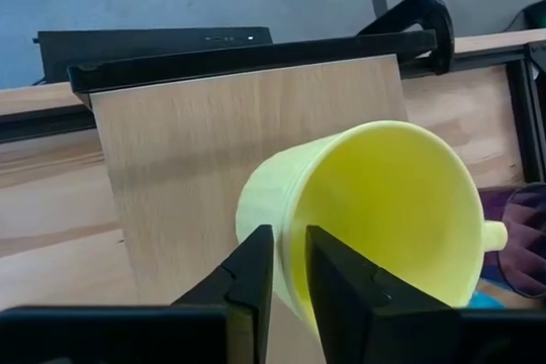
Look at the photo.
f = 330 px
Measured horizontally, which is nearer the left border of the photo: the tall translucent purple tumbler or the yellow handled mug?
The yellow handled mug
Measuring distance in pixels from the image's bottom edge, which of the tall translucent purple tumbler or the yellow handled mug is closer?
The tall translucent purple tumbler
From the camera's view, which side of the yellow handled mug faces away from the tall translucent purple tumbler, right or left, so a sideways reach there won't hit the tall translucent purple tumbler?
Left
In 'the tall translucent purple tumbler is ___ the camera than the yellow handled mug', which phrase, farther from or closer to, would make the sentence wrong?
Closer to
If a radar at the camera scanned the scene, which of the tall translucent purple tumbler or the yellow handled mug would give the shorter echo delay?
The yellow handled mug
